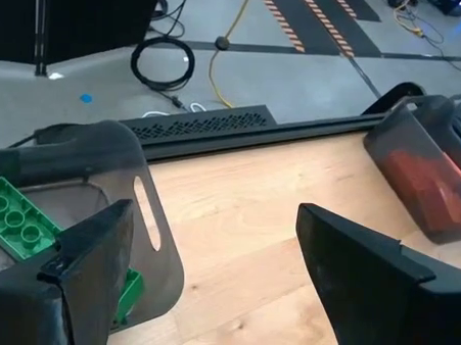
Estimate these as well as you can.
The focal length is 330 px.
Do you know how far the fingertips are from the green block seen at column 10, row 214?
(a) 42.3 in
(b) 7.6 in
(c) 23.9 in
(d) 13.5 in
(b)
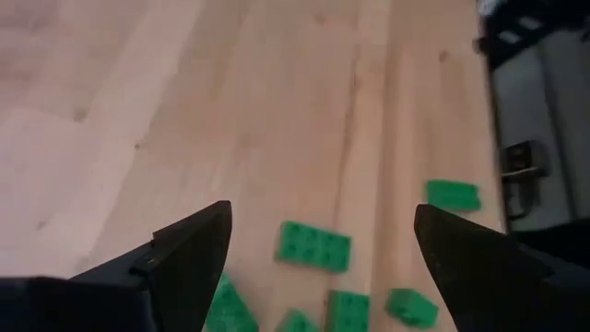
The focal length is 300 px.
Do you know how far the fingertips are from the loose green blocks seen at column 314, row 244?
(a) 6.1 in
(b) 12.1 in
(a)
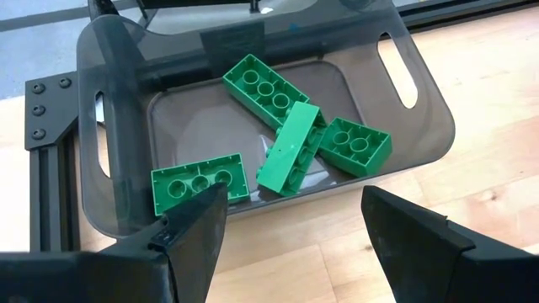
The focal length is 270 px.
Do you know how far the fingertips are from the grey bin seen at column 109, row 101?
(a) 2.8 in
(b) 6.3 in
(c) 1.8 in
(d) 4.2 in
(b)
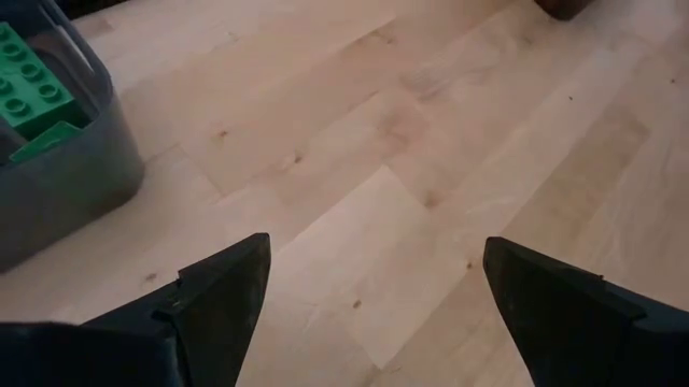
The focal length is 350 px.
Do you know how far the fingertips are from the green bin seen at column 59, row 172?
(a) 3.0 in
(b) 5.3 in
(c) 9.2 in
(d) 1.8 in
(b)
